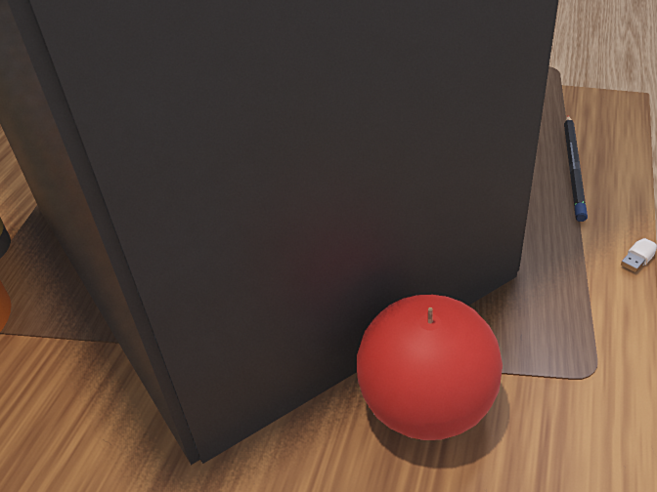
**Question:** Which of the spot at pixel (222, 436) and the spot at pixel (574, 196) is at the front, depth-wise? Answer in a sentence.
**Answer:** Between the spot at pixel (222, 436) and the spot at pixel (574, 196), the one that comes first in depth is the spot at pixel (222, 436).

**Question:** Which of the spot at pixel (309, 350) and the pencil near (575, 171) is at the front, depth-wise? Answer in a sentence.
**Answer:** Between the spot at pixel (309, 350) and the pencil near (575, 171), the one that comes first in depth is the spot at pixel (309, 350).

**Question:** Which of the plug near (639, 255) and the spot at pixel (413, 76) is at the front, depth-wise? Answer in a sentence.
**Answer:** Between the plug near (639, 255) and the spot at pixel (413, 76), the one that comes first in depth is the spot at pixel (413, 76).

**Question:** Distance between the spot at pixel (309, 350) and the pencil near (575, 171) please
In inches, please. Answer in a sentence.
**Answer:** Measured in 3D, the distance from the spot at pixel (309, 350) to the pencil near (575, 171) is 11.5 inches.

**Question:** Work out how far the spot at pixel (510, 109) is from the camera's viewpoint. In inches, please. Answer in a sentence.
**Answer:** The spot at pixel (510, 109) lies at roughly 15.6 inches from the camera.

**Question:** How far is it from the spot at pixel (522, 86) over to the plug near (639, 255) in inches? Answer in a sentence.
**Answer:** The segment joining the spot at pixel (522, 86) and the plug near (639, 255) has a length of 7.3 inches.

